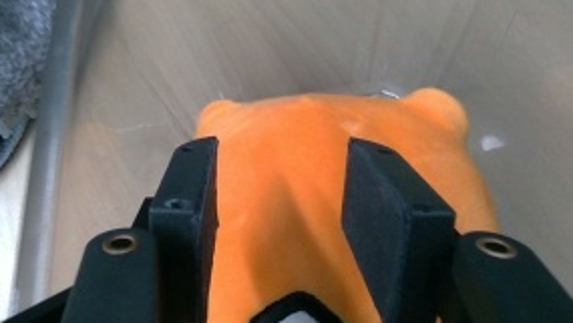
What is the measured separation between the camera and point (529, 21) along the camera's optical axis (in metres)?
0.153

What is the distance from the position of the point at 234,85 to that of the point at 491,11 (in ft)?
0.495

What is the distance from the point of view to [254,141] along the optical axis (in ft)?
0.479

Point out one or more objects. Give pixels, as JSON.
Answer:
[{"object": "toy", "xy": [374, 131]}]

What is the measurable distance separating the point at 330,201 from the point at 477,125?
0.545 ft

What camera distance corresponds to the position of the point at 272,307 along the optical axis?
9.9cm

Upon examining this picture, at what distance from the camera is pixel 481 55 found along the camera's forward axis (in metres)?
0.188

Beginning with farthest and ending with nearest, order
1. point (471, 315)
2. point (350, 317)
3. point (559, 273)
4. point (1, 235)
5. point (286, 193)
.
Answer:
point (1, 235) > point (559, 273) > point (286, 193) > point (350, 317) > point (471, 315)

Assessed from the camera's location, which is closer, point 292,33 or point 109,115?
point 109,115

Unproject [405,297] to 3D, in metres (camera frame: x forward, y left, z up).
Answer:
(0.078, -0.020, -0.023)

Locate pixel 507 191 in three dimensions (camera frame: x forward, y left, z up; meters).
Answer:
(0.237, -0.112, -0.015)

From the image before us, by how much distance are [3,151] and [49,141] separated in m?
0.174

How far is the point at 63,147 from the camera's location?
12.0 centimetres

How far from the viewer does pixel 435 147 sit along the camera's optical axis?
0.148 metres

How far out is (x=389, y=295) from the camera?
7.9 cm

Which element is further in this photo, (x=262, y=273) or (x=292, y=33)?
(x=292, y=33)

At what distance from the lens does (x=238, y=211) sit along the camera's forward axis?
0.397ft

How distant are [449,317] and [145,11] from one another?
0.518 ft
